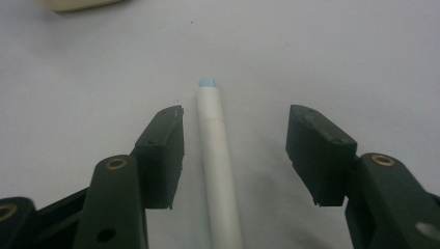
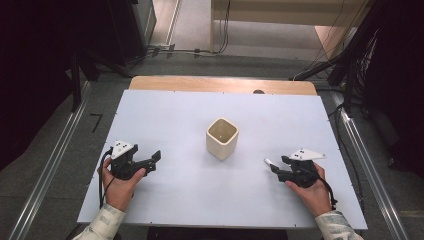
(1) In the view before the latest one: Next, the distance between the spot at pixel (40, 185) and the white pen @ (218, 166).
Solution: My estimate is 89 millimeters.
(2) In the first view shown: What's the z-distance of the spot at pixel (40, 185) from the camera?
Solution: The spot at pixel (40, 185) sits about 111 millimeters away.
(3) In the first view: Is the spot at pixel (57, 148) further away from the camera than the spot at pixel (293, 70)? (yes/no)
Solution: no
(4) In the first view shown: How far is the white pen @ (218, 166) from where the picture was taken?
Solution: Around 109 millimeters.
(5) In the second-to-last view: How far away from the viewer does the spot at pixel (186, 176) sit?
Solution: I'd say 112 millimeters.
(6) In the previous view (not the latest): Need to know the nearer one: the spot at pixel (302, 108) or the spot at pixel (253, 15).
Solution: The spot at pixel (302, 108), I think.
